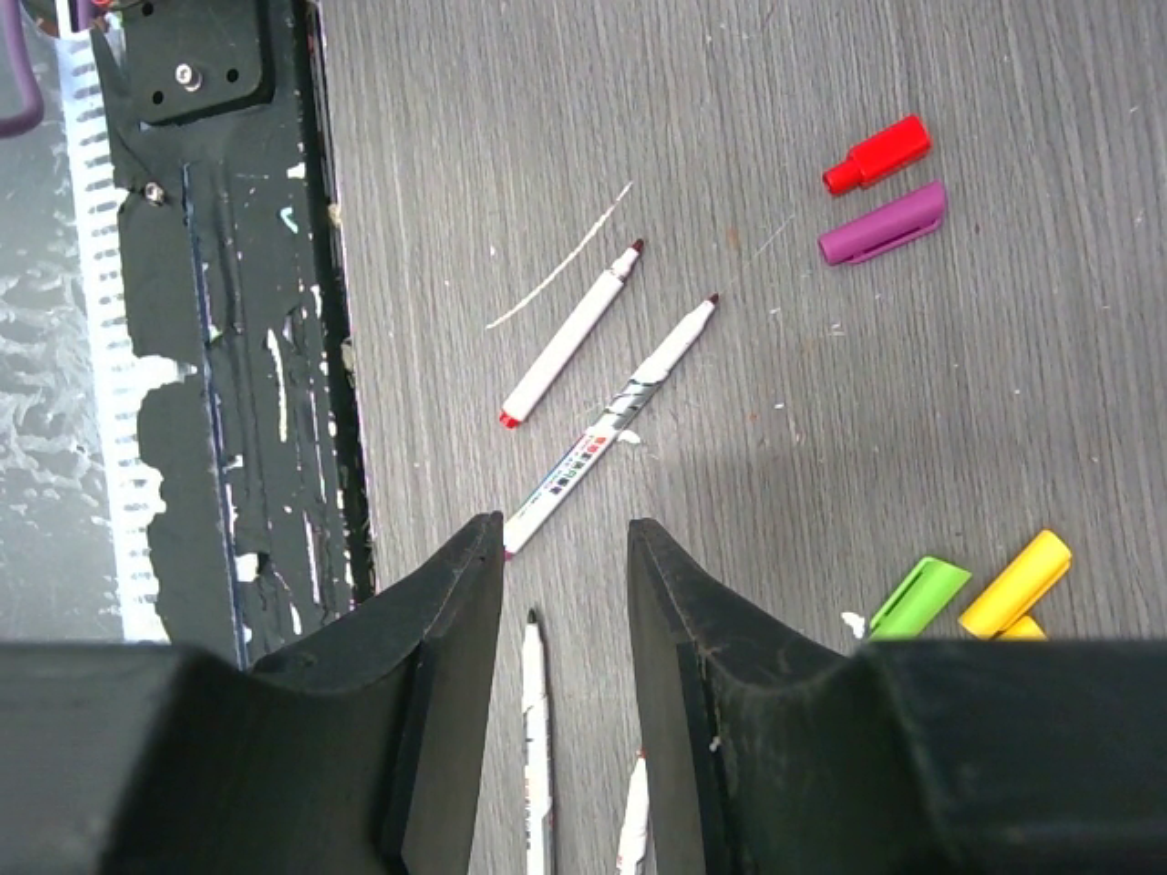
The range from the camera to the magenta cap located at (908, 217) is 24.0 cm.
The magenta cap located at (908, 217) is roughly 1.5 cm across.
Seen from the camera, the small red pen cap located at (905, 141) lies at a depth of 23.8 cm.
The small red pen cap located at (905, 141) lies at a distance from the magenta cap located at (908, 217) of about 2.5 cm.
